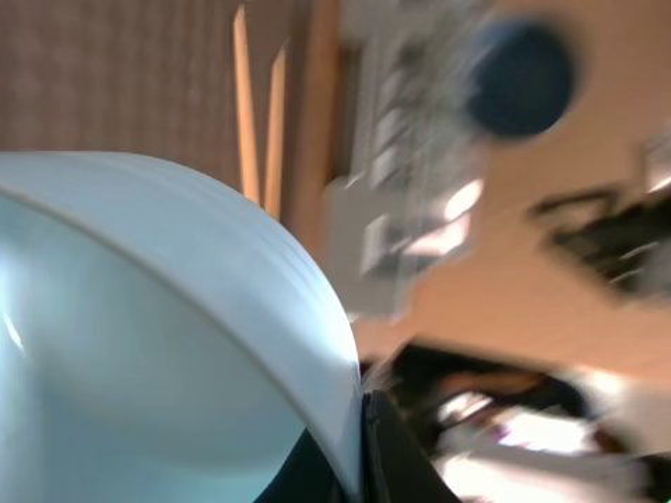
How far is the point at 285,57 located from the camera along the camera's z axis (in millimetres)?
376

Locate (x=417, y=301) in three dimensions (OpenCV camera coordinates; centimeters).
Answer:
(18.5, 11.2, 102.0)

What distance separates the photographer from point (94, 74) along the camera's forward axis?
0.753 feet

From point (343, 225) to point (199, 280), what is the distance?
442 millimetres

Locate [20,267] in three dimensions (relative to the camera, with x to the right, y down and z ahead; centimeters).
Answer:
(-7.4, 0.4, 10.9)

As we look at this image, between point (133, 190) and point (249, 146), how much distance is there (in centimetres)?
28.9

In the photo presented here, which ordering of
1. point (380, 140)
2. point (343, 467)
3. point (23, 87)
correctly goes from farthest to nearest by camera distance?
1. point (380, 140)
2. point (23, 87)
3. point (343, 467)

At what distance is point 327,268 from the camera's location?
0.517 m

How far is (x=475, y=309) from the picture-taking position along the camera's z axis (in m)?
1.001

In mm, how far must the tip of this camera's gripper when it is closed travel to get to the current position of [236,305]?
43

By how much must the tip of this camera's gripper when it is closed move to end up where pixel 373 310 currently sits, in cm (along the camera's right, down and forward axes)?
(4.1, 3.2, 40.8)

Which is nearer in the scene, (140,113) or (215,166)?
(140,113)

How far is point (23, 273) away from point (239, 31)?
0.265 metres

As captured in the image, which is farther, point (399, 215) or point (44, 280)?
point (399, 215)

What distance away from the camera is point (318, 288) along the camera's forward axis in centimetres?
9.6

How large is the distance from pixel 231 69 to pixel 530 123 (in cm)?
55.2

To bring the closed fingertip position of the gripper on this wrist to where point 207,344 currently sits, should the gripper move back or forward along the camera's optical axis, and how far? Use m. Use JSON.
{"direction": "forward", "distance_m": 0.020}

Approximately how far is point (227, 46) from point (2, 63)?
149 millimetres

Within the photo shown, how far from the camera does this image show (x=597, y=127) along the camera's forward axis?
85.8cm

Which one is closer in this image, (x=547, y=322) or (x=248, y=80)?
(x=248, y=80)

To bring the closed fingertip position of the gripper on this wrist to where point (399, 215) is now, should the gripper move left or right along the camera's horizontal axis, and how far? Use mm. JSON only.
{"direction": "right", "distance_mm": 65}

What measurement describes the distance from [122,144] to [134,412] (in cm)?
17.3

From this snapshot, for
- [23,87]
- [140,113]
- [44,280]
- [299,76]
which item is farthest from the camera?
[299,76]

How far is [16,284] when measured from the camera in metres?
0.112

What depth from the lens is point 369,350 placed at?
2.340 ft

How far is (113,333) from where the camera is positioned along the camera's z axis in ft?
0.382

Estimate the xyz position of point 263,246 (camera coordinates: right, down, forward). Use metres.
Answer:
(-0.013, -0.001, 0.087)
